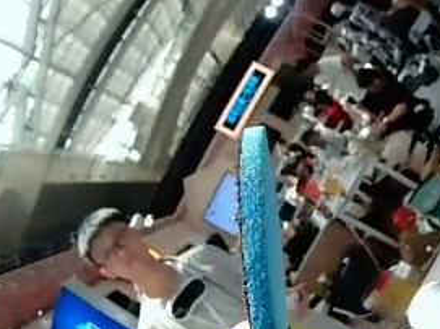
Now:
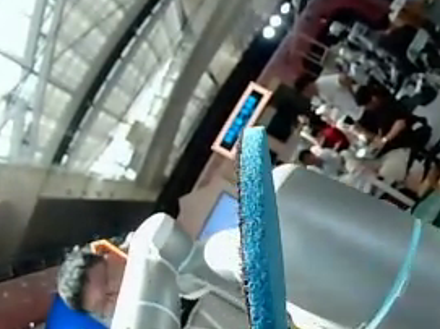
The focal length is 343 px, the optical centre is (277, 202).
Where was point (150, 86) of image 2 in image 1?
[152, 67]
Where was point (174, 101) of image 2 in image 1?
[177, 81]
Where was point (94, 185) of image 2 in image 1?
[98, 168]
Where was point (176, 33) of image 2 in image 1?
[177, 14]
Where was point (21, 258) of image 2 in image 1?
[28, 245]
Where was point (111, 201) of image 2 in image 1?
[115, 183]
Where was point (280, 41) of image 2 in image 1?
[281, 20]
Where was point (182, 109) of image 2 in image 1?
[185, 89]
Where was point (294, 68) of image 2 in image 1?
[297, 47]
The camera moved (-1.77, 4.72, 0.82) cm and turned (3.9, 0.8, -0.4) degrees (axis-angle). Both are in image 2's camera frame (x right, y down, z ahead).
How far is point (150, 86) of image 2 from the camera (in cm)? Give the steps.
Same point in image 1: (152, 67)
Lens distortion: too large to triangulate
Depth ~ 595.5 cm
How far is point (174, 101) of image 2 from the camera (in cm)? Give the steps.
Same point in image 1: (177, 81)
Lens distortion: too large to triangulate
Depth ~ 621.6 cm
